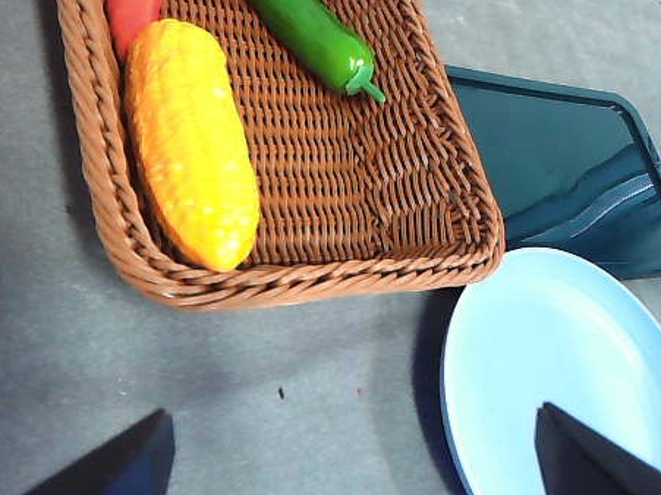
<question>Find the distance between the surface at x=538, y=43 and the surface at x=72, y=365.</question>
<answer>17.9 in</answer>
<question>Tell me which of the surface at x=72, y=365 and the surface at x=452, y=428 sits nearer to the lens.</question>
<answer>The surface at x=72, y=365</answer>
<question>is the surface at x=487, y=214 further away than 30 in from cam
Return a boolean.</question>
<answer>False</answer>
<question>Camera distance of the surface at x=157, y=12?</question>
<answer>13.0 in</answer>
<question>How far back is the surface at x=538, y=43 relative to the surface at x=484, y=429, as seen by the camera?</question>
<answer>8.2 in</answer>
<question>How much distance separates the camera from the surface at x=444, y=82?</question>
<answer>14.9 in</answer>
